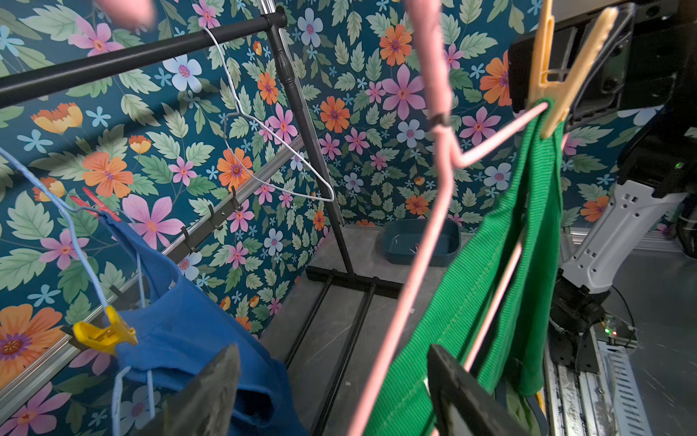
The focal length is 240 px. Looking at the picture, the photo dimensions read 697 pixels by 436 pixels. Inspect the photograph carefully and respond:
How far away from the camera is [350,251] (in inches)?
38.84

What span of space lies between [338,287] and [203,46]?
2.347ft

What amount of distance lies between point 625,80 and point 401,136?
2.168 ft

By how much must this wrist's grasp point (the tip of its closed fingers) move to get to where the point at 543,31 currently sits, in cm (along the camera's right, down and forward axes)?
(13.4, -16.5, 6.3)

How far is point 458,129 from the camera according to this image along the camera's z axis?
0.746 m

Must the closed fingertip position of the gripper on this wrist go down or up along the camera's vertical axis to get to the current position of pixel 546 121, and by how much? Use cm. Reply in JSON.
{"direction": "up", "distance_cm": 10.8}

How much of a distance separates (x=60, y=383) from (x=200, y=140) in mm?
513

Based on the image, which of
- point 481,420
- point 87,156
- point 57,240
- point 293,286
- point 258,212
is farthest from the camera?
point 293,286

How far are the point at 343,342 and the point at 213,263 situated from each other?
16.50 inches

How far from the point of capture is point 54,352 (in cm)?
40.5

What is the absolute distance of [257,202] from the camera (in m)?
0.786

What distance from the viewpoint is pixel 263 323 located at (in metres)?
0.829

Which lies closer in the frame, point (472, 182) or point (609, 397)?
point (609, 397)

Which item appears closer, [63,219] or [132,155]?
[63,219]

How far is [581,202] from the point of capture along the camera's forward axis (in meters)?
0.706

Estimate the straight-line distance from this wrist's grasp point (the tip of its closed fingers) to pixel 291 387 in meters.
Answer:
0.674

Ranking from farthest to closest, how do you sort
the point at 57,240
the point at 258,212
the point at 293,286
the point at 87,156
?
the point at 293,286 → the point at 258,212 → the point at 87,156 → the point at 57,240

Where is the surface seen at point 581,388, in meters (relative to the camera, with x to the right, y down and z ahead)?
(0.483, 0.310, 0.479)

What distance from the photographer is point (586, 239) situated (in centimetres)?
46.1

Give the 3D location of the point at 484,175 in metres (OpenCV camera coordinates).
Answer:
(0.476, -0.135, 0.787)

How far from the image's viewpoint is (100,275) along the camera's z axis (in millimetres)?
464

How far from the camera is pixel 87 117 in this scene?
0.441 meters

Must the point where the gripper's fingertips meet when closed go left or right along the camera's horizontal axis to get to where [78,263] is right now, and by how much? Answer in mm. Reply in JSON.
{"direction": "left", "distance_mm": 467}

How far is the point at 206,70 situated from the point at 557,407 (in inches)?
41.02

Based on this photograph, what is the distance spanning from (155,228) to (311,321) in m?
0.493

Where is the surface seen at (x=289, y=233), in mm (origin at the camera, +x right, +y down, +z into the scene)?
(-179, 48, 924)

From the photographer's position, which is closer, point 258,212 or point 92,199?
point 92,199
